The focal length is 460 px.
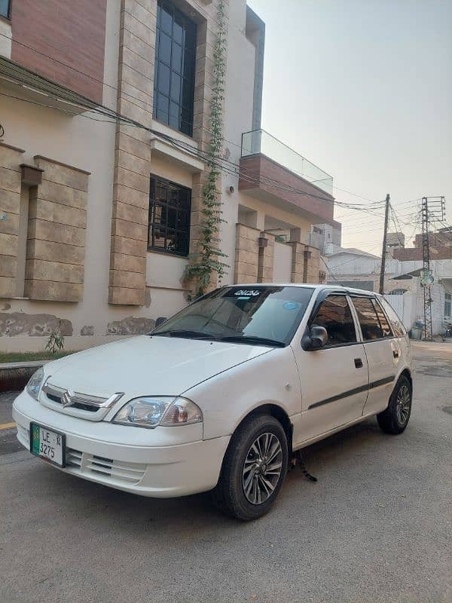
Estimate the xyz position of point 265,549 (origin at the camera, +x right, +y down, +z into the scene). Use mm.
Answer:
(235, 1468, 2738)

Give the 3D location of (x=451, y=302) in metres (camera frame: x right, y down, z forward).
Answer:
(18.44, 0.09, 37.72)

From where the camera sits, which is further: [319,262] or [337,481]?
[319,262]

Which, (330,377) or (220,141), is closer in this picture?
(330,377)

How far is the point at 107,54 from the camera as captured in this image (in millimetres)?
10492

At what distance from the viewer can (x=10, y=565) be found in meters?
2.47

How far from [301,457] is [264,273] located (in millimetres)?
11936

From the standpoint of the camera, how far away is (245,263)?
14977 mm

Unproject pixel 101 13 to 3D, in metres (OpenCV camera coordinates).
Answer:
(-2.60, -6.00, 9.62)

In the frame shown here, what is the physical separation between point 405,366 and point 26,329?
6979 mm

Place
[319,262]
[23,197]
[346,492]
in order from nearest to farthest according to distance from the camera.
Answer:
[346,492], [23,197], [319,262]

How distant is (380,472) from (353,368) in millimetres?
942

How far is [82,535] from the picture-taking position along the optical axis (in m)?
2.79

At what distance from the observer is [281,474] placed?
325cm

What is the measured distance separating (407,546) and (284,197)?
13780 millimetres

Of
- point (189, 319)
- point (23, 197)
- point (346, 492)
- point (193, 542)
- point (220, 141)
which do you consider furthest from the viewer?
point (220, 141)

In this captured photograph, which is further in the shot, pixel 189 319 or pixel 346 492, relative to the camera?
pixel 189 319

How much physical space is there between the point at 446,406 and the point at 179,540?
18.6 feet

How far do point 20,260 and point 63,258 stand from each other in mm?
815

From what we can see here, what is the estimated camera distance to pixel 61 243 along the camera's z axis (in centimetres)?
939

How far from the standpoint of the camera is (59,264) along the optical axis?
938 centimetres

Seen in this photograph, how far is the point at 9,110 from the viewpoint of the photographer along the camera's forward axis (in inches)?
342

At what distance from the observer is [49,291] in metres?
9.20
